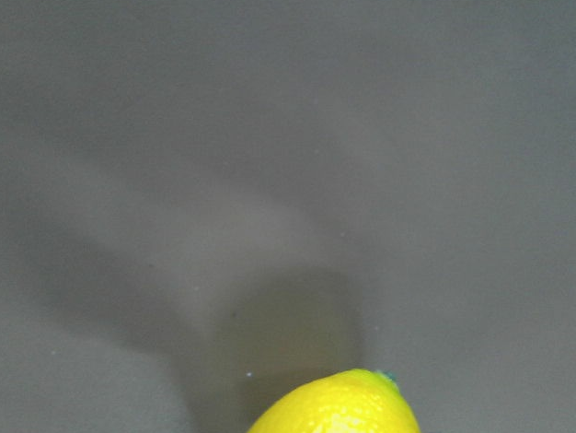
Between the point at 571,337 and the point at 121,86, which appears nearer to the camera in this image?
the point at 121,86

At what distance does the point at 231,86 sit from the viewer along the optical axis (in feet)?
0.46

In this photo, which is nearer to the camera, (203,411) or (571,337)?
(203,411)

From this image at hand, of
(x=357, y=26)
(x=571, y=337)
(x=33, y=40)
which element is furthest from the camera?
(x=571, y=337)

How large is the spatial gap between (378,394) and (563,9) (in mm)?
166

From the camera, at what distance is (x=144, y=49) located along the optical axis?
0.13 metres

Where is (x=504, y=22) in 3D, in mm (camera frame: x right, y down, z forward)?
(83, -75, 164)

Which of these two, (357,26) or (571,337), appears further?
(571,337)

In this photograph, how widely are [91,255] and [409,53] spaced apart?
0.13m

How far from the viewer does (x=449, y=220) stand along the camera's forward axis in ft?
0.57

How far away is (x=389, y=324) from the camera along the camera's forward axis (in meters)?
0.17

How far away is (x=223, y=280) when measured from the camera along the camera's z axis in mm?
152

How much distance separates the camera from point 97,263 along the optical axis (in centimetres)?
13.9

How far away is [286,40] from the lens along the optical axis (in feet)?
0.47

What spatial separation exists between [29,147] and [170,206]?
0.04 meters

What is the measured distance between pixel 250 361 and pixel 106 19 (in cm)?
12.4

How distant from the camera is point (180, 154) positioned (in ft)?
0.46

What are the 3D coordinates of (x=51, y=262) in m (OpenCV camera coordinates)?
(-0.074, 0.014, 0.135)

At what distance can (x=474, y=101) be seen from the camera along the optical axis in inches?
6.57

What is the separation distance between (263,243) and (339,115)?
0.174 ft

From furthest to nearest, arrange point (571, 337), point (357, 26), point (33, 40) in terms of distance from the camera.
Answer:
point (571, 337)
point (357, 26)
point (33, 40)

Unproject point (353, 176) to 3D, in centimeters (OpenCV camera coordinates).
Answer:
(2.4, -1.5, 15.9)

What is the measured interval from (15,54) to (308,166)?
9.5 centimetres
